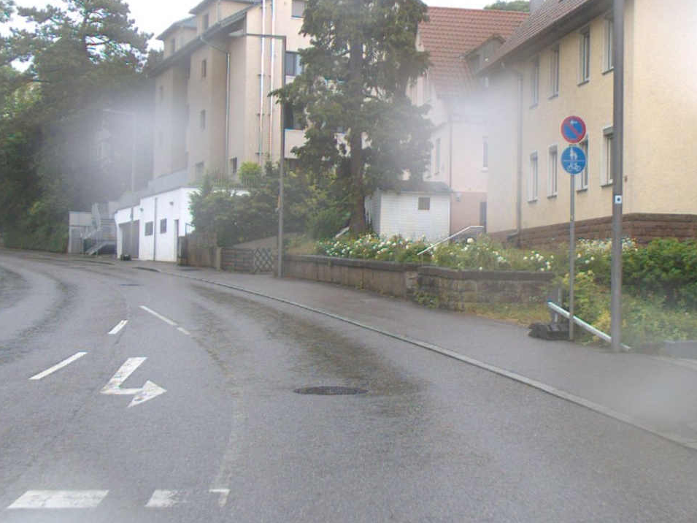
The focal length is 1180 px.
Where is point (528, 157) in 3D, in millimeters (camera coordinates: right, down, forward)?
(5827, -3215, 37783)

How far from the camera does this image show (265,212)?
50.5 metres

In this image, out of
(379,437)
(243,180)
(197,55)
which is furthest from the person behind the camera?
(197,55)

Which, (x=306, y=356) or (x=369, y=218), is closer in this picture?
(x=306, y=356)

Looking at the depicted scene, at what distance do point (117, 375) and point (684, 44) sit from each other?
2014cm

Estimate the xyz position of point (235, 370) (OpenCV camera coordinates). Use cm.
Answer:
(-140, 129, 1476)

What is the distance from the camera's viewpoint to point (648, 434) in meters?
9.46

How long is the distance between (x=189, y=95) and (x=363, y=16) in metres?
37.6

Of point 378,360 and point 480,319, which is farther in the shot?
point 480,319

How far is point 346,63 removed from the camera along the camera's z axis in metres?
40.3

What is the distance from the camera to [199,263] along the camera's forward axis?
5490cm

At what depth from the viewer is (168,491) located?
24.4 ft

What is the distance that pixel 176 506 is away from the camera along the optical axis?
7068 millimetres

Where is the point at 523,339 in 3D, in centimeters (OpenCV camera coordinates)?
(270, 115, 1807)

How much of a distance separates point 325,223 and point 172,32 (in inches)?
1461

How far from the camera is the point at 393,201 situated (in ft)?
131

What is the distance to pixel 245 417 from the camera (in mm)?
10681

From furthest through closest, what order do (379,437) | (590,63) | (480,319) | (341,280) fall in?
(341,280) → (590,63) → (480,319) → (379,437)

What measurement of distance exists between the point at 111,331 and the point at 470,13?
35919 millimetres

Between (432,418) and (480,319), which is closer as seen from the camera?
(432,418)

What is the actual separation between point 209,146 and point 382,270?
124 ft

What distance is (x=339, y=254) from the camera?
37.0 m

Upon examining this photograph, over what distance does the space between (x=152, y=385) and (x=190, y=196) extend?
48.4 m
